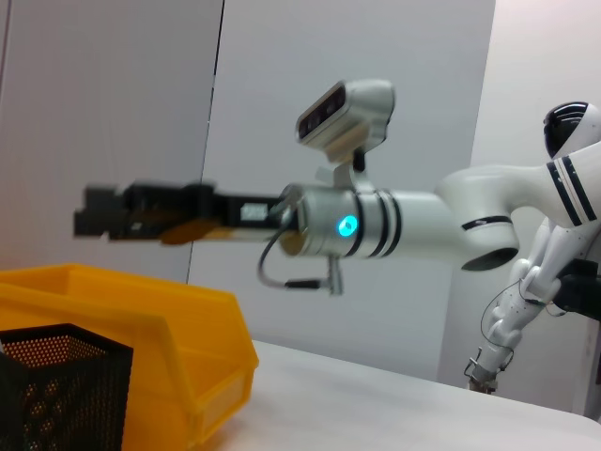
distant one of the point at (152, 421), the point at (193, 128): point at (193, 128)
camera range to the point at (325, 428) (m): 0.570
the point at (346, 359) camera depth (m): 0.862
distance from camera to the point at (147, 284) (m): 0.568
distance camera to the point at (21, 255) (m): 0.574
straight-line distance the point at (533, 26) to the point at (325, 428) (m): 2.383
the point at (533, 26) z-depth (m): 2.462
